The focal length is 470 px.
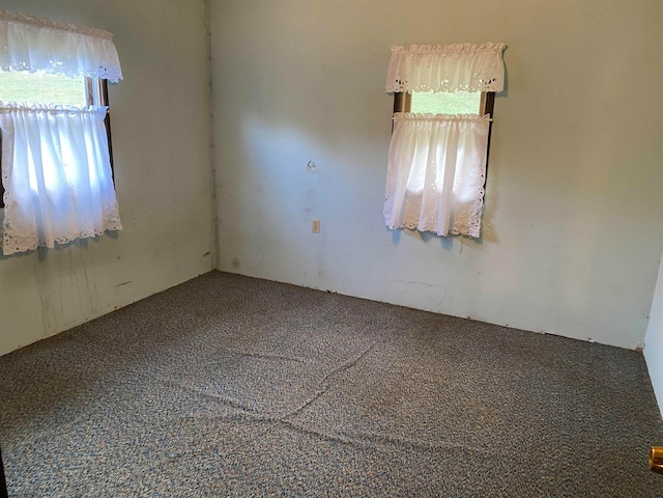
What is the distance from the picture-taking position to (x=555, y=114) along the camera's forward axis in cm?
298

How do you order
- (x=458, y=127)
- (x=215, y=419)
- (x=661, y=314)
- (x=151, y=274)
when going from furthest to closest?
(x=151, y=274) → (x=458, y=127) → (x=661, y=314) → (x=215, y=419)

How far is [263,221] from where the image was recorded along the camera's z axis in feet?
13.5

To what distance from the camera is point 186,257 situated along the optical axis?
4086 mm

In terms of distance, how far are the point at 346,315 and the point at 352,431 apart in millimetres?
1374

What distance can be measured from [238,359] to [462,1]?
8.76 feet

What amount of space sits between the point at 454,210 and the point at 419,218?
0.85 ft

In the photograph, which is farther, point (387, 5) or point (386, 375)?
point (387, 5)

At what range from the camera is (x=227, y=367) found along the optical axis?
8.89ft

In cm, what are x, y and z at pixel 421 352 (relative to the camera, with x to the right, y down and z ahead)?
(56, 65, 296)

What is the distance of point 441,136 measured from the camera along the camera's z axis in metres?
3.21

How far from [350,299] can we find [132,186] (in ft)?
6.13

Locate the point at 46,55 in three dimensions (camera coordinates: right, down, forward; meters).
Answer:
(-1.59, -1.08, 2.64)

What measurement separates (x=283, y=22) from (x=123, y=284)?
2332 millimetres

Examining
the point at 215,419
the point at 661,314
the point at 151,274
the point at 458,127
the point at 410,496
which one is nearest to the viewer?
the point at 410,496

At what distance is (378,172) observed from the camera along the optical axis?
3562 millimetres

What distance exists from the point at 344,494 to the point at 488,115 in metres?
2.43

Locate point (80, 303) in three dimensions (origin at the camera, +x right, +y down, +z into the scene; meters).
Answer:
(-1.71, 0.37, 3.22)

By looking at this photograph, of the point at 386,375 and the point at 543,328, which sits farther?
the point at 543,328

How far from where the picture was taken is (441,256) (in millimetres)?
3508

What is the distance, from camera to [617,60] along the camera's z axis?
279 cm

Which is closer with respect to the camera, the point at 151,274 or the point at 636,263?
the point at 636,263

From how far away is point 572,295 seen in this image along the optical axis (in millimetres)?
3172
